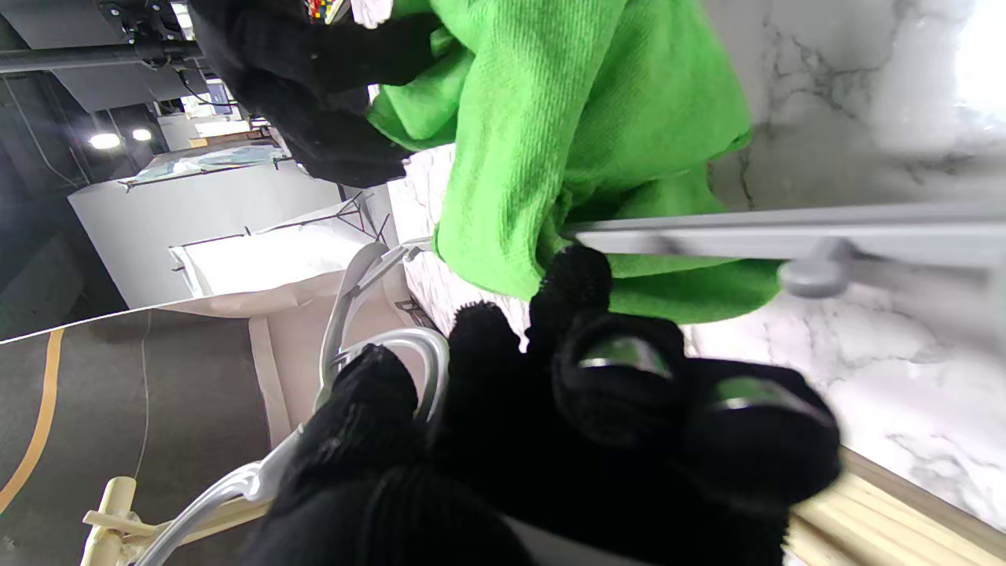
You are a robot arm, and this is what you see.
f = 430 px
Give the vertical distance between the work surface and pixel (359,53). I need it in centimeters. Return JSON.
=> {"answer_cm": 17.1}
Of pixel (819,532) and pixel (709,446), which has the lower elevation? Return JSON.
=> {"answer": "pixel (819,532)"}
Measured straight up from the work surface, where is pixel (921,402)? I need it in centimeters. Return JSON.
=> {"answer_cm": 0.0}
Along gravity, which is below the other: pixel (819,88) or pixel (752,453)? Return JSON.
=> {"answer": "pixel (819,88)"}
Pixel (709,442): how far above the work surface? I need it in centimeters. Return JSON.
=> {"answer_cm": 17.3}
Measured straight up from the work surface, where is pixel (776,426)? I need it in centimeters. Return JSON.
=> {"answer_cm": 16.7}
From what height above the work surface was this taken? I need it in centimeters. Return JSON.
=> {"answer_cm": 22.1}
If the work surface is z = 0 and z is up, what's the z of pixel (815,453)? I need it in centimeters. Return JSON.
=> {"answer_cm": 16.4}
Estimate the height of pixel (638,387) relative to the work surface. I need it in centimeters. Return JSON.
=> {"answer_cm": 17.6}
